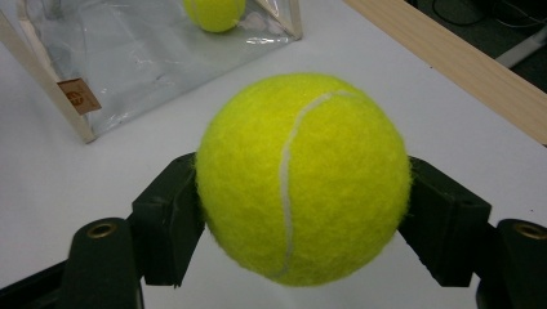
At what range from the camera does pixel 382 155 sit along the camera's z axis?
7.2 centimetres

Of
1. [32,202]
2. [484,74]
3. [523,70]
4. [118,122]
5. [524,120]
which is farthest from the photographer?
[523,70]

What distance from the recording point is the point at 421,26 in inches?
14.45

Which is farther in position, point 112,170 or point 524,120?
point 524,120

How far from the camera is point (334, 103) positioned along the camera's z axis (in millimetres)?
70

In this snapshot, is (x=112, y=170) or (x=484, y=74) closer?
(x=112, y=170)

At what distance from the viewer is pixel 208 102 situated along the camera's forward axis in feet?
0.91

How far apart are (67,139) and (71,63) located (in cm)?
9.6

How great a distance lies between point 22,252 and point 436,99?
0.38 meters

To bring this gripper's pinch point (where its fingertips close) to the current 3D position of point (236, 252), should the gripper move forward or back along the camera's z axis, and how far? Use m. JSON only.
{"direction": "back", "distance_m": 0.034}

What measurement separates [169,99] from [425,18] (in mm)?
347

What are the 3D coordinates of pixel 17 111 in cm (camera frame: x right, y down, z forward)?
(-24.8, -4.1, 27.0)

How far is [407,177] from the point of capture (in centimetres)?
7.9

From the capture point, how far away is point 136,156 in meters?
0.25

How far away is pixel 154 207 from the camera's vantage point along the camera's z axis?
66 millimetres

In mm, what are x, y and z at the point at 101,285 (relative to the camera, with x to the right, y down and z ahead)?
(-31, 24, 50)

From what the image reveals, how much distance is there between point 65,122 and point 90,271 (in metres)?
0.27

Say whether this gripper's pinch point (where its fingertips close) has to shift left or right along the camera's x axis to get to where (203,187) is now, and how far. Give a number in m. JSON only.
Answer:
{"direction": "left", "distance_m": 0.029}

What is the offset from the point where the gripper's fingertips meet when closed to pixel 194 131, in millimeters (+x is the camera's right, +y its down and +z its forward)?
(-82, -27, 148)

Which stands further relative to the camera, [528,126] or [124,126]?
[528,126]

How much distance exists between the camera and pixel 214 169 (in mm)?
75

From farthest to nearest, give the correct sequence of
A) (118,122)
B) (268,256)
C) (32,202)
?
1. (118,122)
2. (32,202)
3. (268,256)

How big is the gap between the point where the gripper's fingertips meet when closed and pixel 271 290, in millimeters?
125

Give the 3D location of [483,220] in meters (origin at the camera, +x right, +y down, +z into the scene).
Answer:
(0.051, 0.016, 0.068)

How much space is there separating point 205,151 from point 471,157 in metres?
0.26

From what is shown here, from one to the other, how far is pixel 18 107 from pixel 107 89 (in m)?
0.08

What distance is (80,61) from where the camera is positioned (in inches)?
11.85
